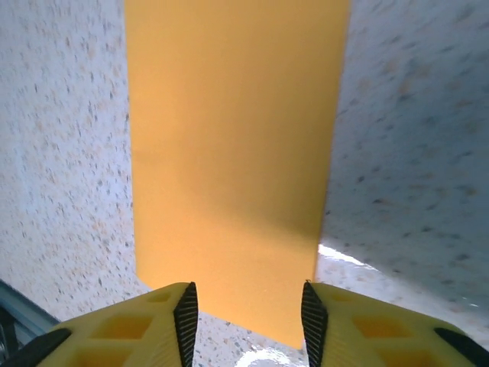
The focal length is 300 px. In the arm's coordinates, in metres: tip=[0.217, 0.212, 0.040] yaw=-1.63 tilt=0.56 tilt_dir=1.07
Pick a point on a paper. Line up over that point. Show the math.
Paper: pixel (233, 130)
Spot straight below the gripper: (290, 255)
Error right in the picture ~ -0.025 m
Error up in the picture ~ 0.050 m
Picture right, in the arm's axes = (cos(yaw), sin(yaw)) = (cos(-1.63), sin(-1.63)) = (-0.059, -0.998)
Picture up, in the arm's axes = (-sin(yaw), cos(yaw)) = (0.998, -0.059)
Move = error right * picture right + error up * picture up = -0.025 * (-0.059, -0.998) + 0.050 * (0.998, -0.059) = (0.051, 0.022) m
Target = tip + move = (0.217, 0.212) + (0.051, 0.022) = (0.268, 0.234) m
Length of the move = sqrt(0.051**2 + 0.022**2) = 0.056 m
Lined up before moving (within 0.02 m)? 0.056 >= 0.02, so no
